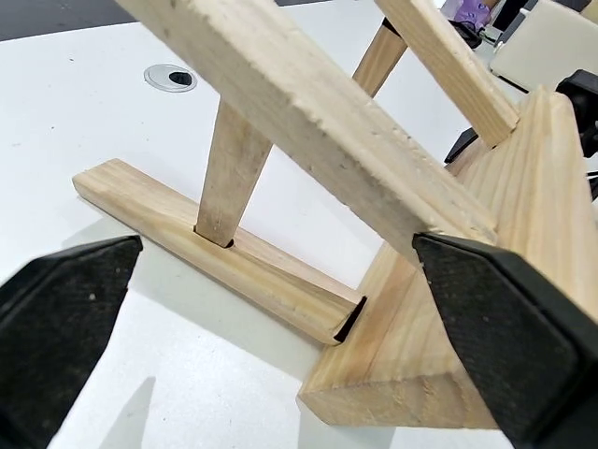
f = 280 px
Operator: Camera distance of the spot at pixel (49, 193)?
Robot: The camera's distance to the spot at pixel (49, 193) comes out to 208 mm.
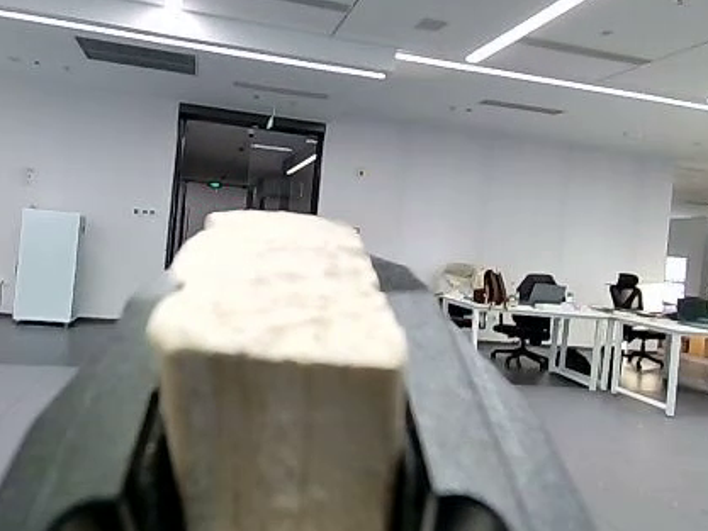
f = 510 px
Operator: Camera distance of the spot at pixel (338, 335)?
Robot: The camera's distance to the spot at pixel (338, 335) comes out to 60 mm.
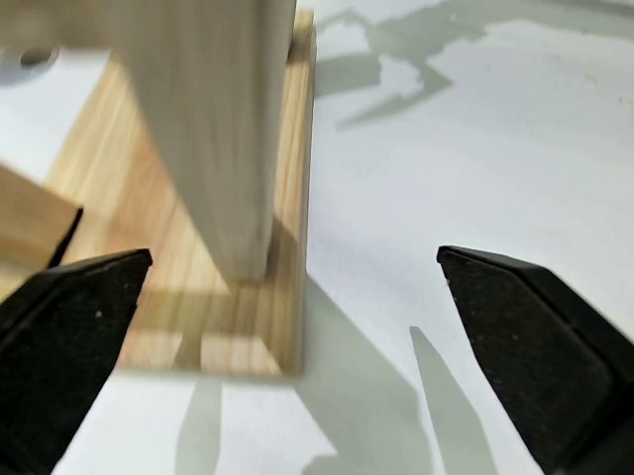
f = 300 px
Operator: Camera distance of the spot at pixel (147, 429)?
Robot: The camera's distance to the spot at pixel (147, 429) comes out to 125 mm.
